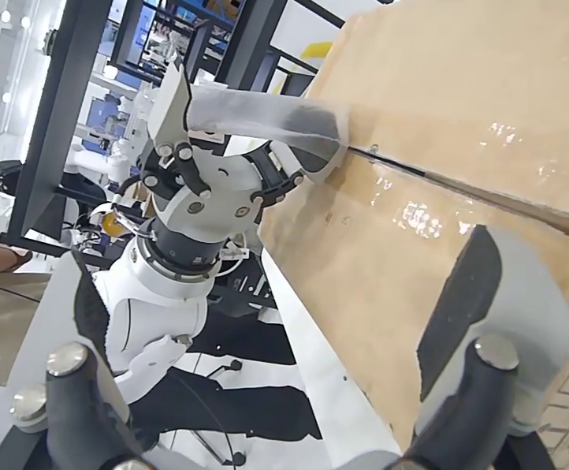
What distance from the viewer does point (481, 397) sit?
0.216ft

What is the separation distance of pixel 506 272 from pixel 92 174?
5.959ft

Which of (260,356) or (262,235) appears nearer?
(262,235)

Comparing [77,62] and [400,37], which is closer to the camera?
[400,37]

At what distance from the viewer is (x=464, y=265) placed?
0.09 metres

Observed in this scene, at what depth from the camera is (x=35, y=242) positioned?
0.75 metres

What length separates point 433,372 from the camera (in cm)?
8.3

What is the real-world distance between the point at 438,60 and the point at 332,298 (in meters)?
0.17

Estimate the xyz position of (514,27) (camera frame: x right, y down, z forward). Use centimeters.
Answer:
(11.5, -10.2, 17.8)

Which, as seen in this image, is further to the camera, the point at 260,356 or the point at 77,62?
the point at 260,356

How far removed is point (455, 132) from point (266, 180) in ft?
0.46

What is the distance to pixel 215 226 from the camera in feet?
0.92

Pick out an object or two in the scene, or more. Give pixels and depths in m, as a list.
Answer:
- tape (252, 113): 0.269 m

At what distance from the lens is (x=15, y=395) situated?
0.265 ft

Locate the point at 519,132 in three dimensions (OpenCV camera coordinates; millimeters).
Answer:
(104, -44, 162)

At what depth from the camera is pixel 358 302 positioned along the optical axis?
0.24m

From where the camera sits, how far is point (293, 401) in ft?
3.38

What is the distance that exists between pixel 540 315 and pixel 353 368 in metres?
0.17
